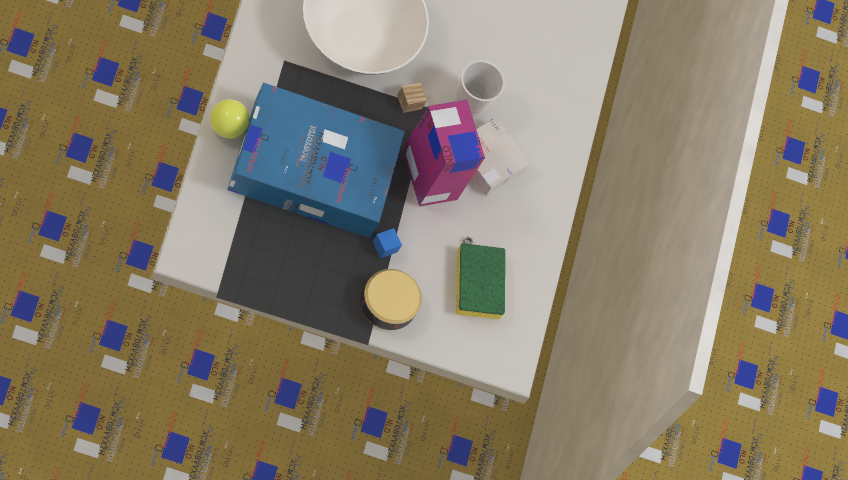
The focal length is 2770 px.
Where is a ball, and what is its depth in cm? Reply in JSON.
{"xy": [229, 118], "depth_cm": 400.8}
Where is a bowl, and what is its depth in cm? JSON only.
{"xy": [367, 32], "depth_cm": 417.5}
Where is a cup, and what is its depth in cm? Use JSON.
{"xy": [480, 85], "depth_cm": 416.8}
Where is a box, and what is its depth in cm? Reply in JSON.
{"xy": [443, 152], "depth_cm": 395.6}
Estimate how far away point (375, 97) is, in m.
4.14
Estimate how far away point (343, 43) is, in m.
4.16
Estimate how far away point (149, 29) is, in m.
4.96
